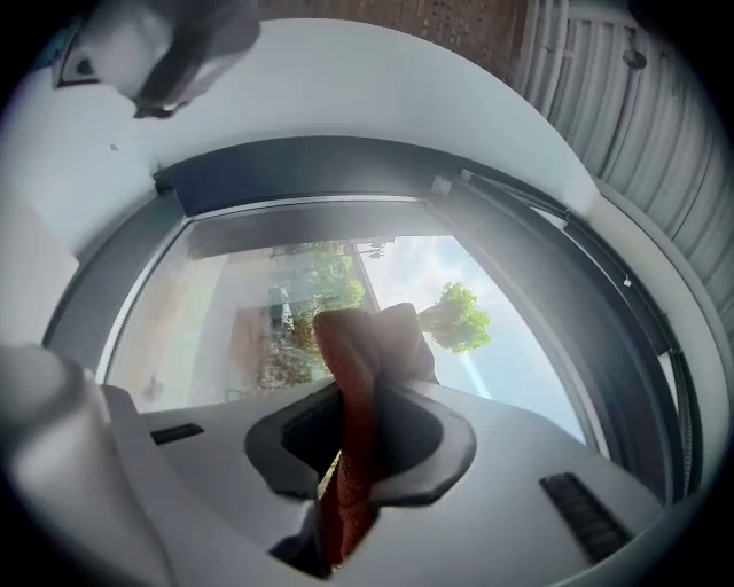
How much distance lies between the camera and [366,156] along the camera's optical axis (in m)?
0.310

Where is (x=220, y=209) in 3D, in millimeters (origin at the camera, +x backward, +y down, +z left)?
(-292, -174, 316)

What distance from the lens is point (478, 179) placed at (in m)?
0.313

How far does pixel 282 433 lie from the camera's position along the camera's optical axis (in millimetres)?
46

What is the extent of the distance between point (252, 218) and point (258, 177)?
0.298 feet

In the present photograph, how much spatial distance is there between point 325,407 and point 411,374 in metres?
0.057

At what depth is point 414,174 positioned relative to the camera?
355mm

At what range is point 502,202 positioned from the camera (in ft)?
0.857

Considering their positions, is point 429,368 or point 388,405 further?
point 429,368

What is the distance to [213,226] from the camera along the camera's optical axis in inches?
11.94

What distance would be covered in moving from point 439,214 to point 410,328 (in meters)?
0.356

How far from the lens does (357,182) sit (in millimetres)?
345

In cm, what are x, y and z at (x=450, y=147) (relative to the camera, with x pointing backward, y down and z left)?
(-34.4, -36.2, -21.4)

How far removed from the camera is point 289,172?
295 mm

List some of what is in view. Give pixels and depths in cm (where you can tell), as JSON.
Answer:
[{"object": "glass", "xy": [228, 308]}, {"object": "cloth", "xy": [353, 377], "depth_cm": 9.1}]

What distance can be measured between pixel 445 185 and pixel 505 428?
1.471 ft

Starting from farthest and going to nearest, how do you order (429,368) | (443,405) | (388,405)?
(429,368) > (388,405) > (443,405)
